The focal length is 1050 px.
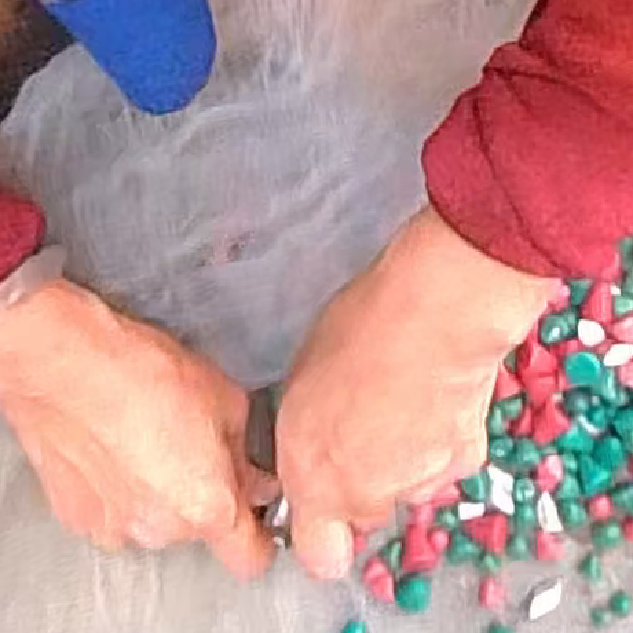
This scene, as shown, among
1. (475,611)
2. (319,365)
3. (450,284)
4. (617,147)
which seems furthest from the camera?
(475,611)

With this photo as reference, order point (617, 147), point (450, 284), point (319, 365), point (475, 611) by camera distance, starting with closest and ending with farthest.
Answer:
point (617, 147)
point (450, 284)
point (319, 365)
point (475, 611)

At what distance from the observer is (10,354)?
14.05 inches

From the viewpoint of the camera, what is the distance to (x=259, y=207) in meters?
0.35

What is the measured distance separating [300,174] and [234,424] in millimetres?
102

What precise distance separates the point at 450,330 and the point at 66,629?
0.655ft

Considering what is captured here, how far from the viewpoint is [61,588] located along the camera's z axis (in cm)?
42.2

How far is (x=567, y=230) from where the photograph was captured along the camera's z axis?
289mm

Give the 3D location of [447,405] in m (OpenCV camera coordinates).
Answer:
(0.044, 0.029, 0.351)

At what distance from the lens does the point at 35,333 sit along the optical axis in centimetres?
35.4

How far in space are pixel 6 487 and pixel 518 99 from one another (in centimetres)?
25.5

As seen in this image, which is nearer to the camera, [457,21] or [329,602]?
[457,21]

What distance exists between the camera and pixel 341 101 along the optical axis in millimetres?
331

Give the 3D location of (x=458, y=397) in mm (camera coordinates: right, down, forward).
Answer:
(48, 27, 349)

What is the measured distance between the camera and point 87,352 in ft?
1.19

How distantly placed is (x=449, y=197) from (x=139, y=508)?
0.539ft

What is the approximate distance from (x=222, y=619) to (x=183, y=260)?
15.3cm

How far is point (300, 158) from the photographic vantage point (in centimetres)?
34.0

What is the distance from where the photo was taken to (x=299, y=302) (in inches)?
16.76

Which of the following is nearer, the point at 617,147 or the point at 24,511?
the point at 617,147

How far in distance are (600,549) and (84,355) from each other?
216 millimetres

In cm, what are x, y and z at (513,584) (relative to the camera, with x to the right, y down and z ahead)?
(7.9, 10.6, 41.7)
